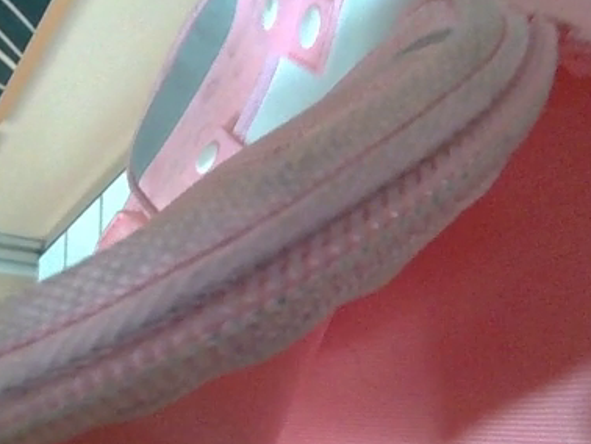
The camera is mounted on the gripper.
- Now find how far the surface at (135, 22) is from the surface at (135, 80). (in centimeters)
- Approximately 7 cm
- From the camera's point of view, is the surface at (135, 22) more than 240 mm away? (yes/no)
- Yes
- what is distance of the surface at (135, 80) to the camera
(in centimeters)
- Approximately 51 cm
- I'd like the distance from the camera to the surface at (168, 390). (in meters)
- Approximately 0.07 m
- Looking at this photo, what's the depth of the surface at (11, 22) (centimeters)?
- Approximately 45 cm
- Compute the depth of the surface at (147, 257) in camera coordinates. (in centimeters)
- Approximately 7 cm
